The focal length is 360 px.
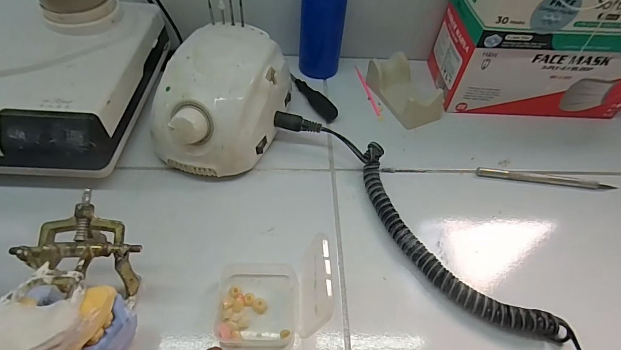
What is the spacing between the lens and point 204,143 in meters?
0.309

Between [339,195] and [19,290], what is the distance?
0.236 m

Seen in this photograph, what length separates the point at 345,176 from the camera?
0.346 metres

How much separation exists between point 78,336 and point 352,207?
217mm

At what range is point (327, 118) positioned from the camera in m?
0.387

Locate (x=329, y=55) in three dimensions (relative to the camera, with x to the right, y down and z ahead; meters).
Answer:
(0.023, -0.141, 0.421)

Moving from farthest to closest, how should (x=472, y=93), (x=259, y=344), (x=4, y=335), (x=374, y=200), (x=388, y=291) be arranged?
(x=472, y=93)
(x=374, y=200)
(x=388, y=291)
(x=259, y=344)
(x=4, y=335)

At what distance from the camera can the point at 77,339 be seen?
187 millimetres

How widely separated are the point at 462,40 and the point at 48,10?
15.54 inches

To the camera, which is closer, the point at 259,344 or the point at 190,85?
the point at 259,344

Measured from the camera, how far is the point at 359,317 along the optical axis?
0.868 ft

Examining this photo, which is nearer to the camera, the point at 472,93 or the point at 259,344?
the point at 259,344

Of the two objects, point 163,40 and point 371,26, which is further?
point 371,26

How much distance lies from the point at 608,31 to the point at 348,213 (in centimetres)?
28.3

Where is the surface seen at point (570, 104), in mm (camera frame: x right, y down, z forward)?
(284, -77, 389)

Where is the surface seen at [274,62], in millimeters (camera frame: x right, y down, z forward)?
(-35, -108, 341)

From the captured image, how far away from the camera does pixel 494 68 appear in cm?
46.8

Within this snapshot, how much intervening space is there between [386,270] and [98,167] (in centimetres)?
25.0

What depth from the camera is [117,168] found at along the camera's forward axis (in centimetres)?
33.1

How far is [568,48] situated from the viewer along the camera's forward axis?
33.6 cm

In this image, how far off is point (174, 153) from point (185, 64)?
3.10 inches

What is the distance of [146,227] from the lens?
1.014ft

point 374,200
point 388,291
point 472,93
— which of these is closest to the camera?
point 388,291
